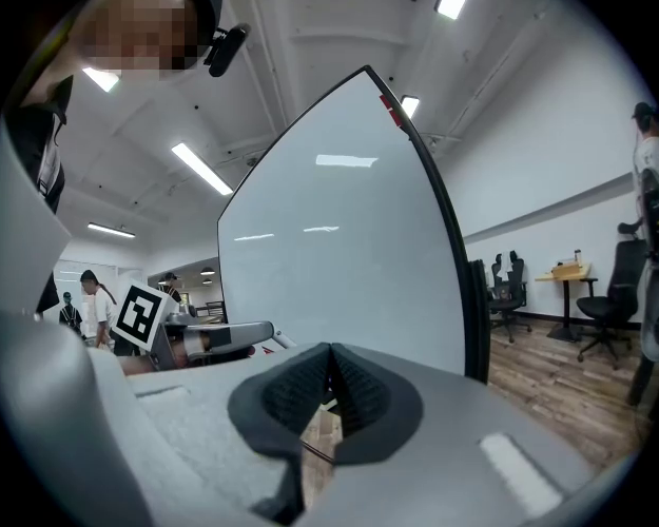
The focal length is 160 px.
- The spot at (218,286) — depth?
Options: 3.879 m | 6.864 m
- 3.879 m
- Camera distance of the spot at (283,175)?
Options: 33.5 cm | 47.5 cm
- 47.5 cm
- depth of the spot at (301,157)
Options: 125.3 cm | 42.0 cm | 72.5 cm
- 42.0 cm
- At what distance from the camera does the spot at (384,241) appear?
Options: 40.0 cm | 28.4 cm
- 28.4 cm
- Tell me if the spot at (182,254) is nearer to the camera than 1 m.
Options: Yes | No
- No
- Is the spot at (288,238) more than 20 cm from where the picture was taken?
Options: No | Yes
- Yes
